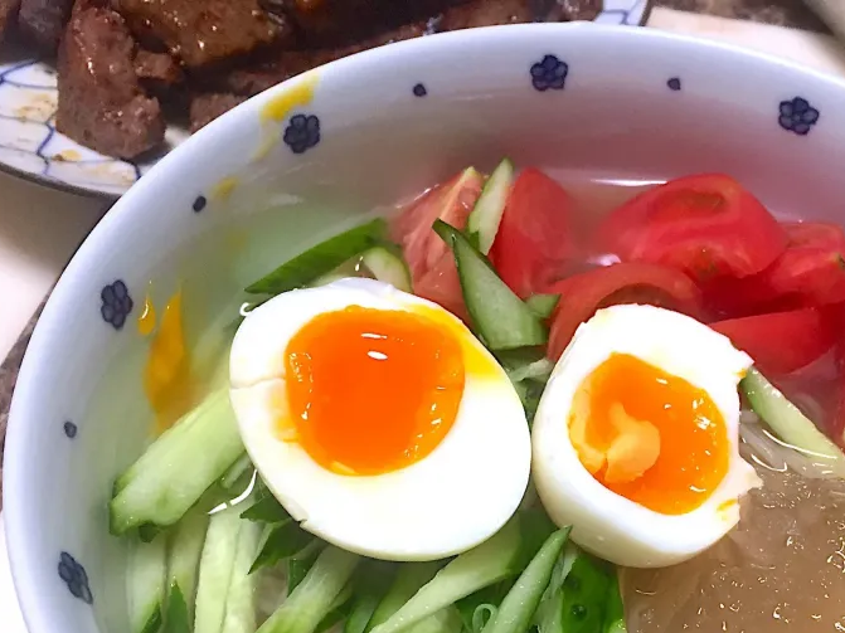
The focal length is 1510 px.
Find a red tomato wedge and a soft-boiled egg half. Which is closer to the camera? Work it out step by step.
Red tomato wedge: pixel (697, 229), depth ≈ 28.7 cm
Soft-boiled egg half: pixel (378, 420), depth ≈ 25.9 cm
Compare the depths: 25.9 < 28.7
Answer: soft-boiled egg half
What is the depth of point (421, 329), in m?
0.27
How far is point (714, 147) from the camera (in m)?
0.29
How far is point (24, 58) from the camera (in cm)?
32.4
